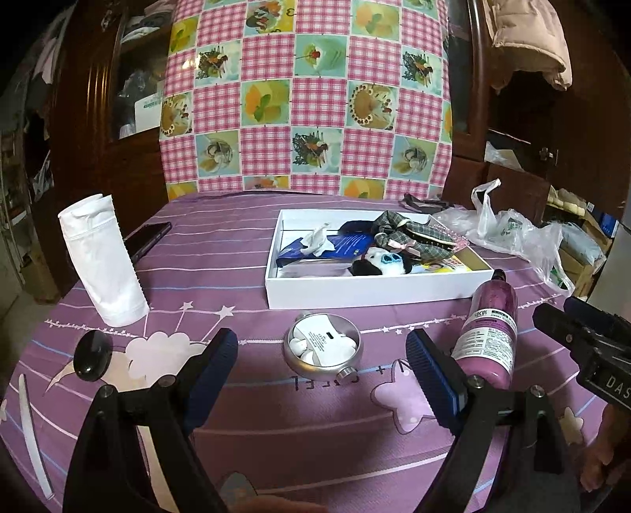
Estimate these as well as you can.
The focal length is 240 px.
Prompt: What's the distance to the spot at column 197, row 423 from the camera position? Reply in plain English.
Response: Looks like 2.5 in.

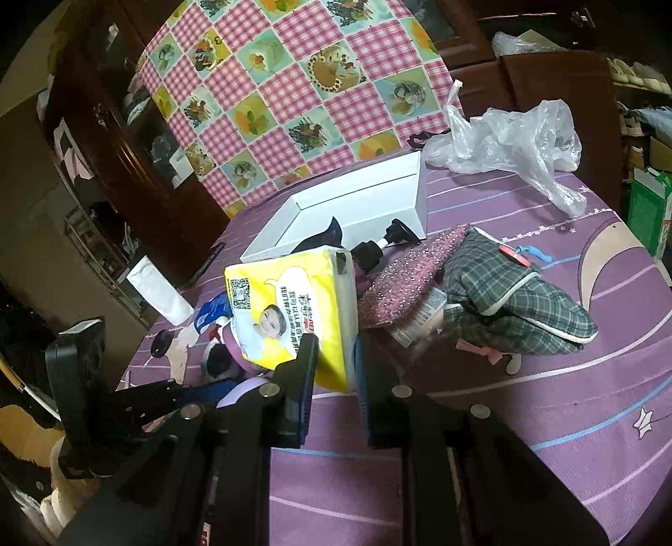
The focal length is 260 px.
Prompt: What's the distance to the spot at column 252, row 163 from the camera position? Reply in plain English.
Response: Looks like 26.0 in.

